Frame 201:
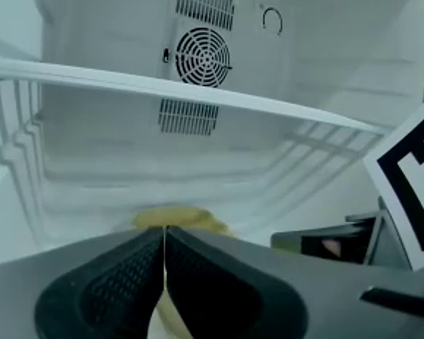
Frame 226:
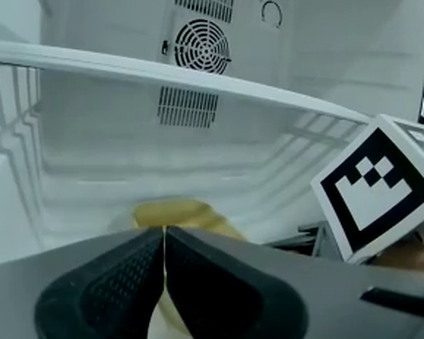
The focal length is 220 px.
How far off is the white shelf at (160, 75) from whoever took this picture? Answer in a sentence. Relative to the camera, the white shelf at (160, 75) sits at a depth of 3.0 in.
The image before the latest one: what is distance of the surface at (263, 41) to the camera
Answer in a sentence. Along the camera's viewing axis, the surface at (263, 41) is 12.1 in out.
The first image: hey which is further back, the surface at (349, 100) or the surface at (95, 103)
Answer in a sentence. Between the surface at (349, 100) and the surface at (95, 103), the more distant from the lens is the surface at (349, 100).
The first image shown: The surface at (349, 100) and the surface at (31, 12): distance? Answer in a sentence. distance from the surface at (349, 100) to the surface at (31, 12) is roughly 14.1 in
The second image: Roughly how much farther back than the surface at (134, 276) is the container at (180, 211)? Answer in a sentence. How much farther the container at (180, 211) is than the surface at (134, 276) from the camera: 8.1 in.
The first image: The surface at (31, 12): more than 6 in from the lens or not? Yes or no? No
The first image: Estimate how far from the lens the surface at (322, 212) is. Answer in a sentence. The camera is separated from the surface at (322, 212) by 13.2 in.
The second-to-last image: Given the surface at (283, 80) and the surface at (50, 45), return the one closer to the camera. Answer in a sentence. Weighing the surface at (283, 80) against the surface at (50, 45) for camera distance, the nearer is the surface at (50, 45).
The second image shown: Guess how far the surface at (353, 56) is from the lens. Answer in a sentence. Looking through the camera, the surface at (353, 56) is about 10.5 in away.
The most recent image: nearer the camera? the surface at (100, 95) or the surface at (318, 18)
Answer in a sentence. Between the surface at (100, 95) and the surface at (318, 18), the lens is nearest to the surface at (100, 95).
